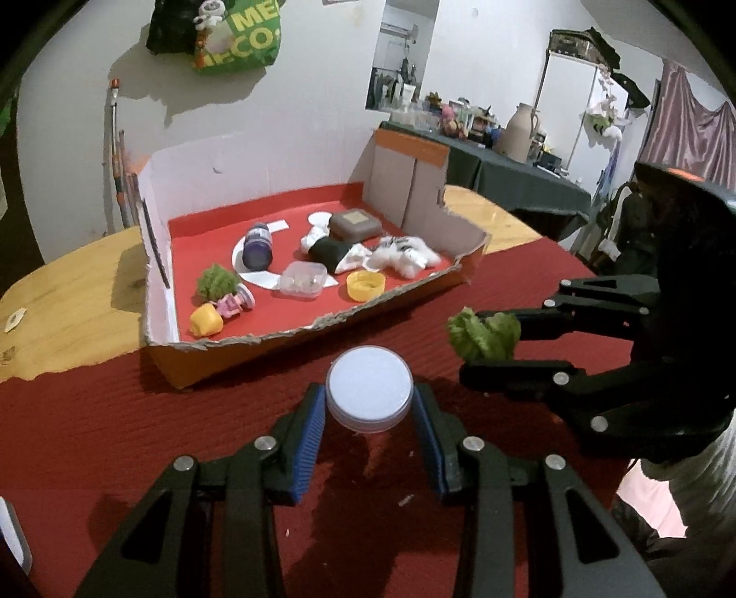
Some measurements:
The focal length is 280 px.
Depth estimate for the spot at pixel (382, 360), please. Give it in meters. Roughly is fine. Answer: 0.12 m
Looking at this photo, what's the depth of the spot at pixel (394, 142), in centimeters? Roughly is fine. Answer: 29 cm
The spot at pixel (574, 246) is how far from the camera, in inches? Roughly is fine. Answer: 72 in
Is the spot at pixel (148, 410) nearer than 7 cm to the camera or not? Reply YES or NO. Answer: NO
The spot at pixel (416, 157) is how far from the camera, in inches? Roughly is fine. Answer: 11 in
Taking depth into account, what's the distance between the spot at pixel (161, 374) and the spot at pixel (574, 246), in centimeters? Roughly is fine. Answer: 256 cm
